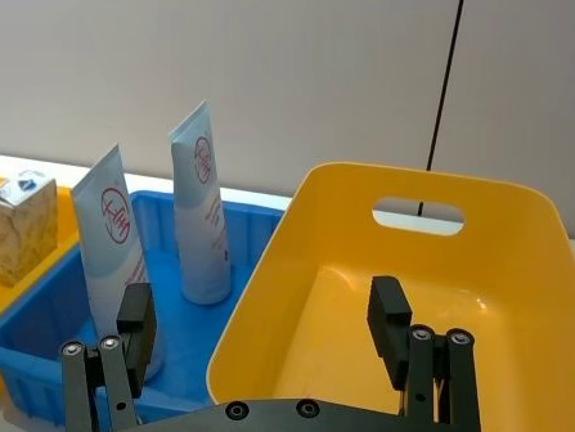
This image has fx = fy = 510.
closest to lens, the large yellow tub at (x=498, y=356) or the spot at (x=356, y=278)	The large yellow tub at (x=498, y=356).
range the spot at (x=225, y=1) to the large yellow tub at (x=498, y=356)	41.6 cm.
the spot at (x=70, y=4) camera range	56.2 cm.
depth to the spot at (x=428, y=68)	50.6 cm.
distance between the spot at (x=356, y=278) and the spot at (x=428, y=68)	21.4 cm.
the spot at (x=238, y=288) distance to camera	47.0 cm.
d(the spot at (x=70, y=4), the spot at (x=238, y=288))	38.0 cm.
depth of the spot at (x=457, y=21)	47.8 cm.
